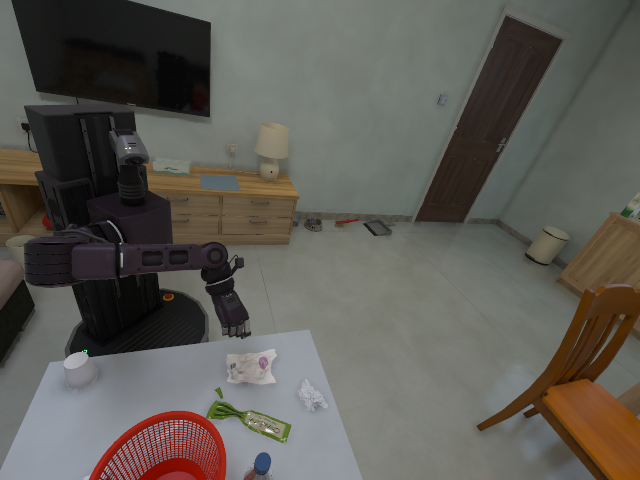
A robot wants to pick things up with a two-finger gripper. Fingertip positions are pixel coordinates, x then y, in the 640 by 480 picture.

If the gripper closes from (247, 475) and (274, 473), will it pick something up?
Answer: Yes

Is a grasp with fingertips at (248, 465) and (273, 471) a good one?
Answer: Yes

